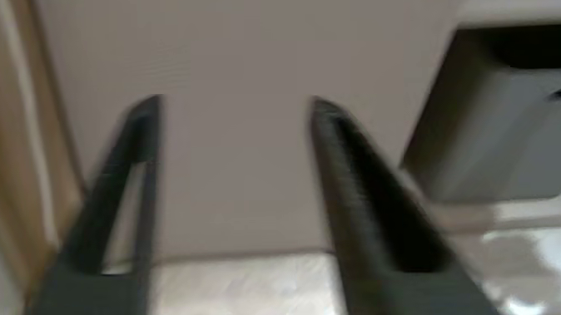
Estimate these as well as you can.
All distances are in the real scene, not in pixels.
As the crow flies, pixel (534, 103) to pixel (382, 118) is 21.9 centimetres.
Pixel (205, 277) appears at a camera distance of 83.7 centimetres.
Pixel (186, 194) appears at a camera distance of 71.3 centimetres.
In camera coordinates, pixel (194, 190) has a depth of 70.9 centimetres.
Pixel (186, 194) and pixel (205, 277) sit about 18.4 centimetres from each other.
